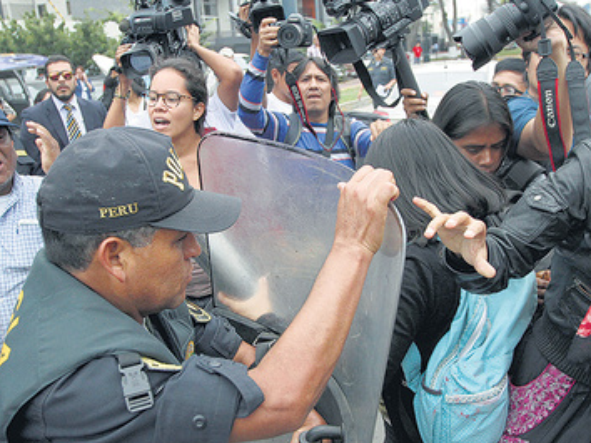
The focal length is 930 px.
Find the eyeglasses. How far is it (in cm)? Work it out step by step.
Position in the image: (167, 97)
Endpoints: (147, 97), (194, 99)
Span in the image = √((194 - 147)² + (99 - 97)²) = 47 px
Real span ≈ 13.4 cm
Depth = focal length × real span / span in the image = 930 × 13.4 / 47 = 265.1 cm
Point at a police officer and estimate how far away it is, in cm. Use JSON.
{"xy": [147, 348], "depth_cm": 139.0}
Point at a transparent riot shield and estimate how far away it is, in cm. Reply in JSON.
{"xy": [289, 271], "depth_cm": 161.6}
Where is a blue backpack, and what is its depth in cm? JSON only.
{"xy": [469, 375], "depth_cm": 157.5}
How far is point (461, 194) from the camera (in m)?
1.678
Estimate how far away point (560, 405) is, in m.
1.586
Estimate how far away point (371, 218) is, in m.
1.382
